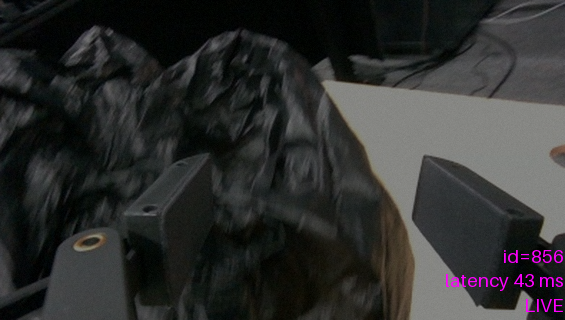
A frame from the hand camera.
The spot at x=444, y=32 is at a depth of 1432 mm.
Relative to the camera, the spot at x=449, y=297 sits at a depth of 314 mm.
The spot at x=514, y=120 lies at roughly 434 mm from the camera.
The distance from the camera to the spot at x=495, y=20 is 1635 mm.
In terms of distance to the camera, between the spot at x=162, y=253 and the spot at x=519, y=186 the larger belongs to the spot at x=519, y=186.
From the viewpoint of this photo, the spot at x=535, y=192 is 354 mm away.
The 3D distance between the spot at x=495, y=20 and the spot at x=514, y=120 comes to 1597 mm.
